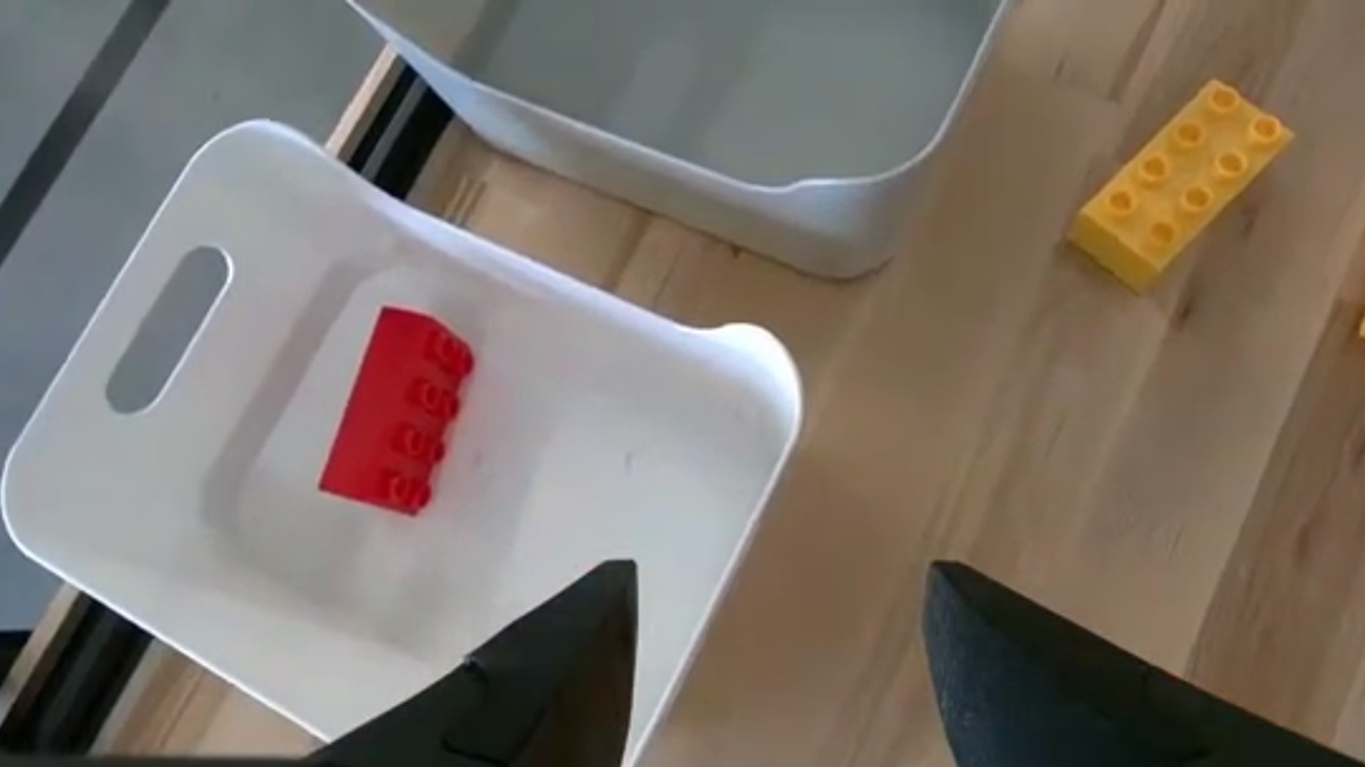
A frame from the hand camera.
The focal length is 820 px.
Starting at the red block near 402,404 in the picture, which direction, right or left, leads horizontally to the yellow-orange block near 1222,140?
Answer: right
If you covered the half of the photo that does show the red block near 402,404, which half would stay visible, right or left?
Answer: right
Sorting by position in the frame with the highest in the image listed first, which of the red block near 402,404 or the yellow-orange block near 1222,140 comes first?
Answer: the yellow-orange block
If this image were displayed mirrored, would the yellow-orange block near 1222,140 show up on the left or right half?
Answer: left
